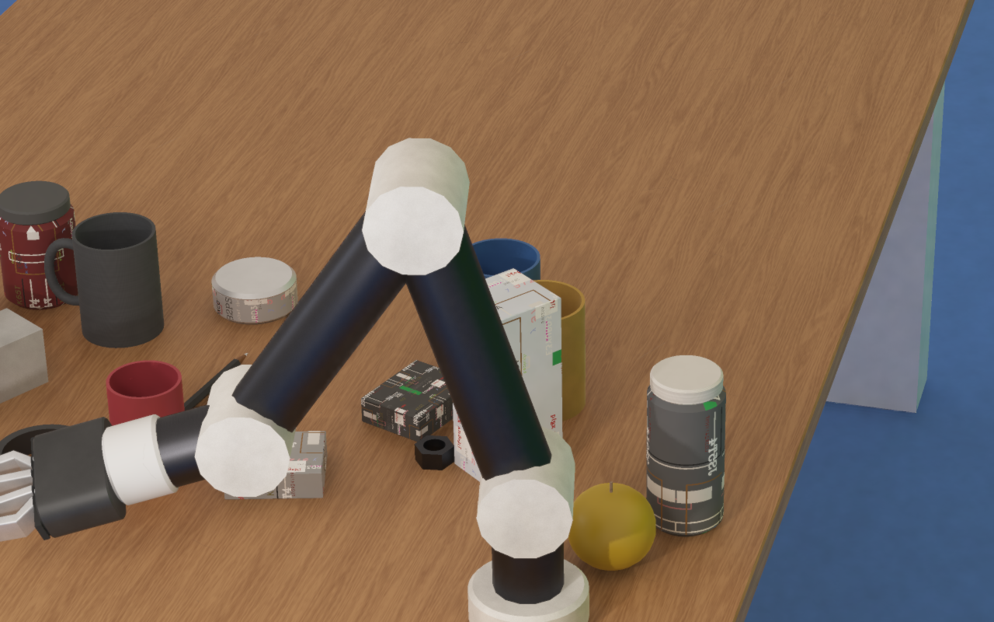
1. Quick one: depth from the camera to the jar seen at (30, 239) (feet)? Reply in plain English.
Looks like 9.4 ft.
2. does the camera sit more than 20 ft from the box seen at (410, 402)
no
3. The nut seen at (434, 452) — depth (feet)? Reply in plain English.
About 8.6 ft.
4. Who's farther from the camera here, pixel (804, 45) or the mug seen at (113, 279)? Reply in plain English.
Looks like pixel (804, 45).
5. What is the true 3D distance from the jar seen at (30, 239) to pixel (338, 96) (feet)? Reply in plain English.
Close to 1.9 ft.
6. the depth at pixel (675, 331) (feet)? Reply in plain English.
The depth is 9.4 ft.
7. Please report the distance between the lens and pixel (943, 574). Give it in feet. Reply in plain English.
13.0 ft from the camera.
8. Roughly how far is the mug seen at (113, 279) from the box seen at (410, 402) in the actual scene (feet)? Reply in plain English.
They're about 1.1 ft apart.
